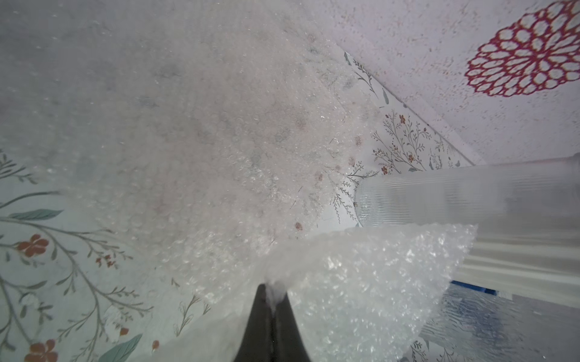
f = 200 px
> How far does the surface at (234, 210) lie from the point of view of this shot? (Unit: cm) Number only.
22.1
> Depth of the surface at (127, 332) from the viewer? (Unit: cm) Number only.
17.0
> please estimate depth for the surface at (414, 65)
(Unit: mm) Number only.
368
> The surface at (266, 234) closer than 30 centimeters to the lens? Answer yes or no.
yes
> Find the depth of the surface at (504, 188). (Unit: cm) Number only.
17.9
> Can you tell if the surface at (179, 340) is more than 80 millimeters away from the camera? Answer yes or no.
yes
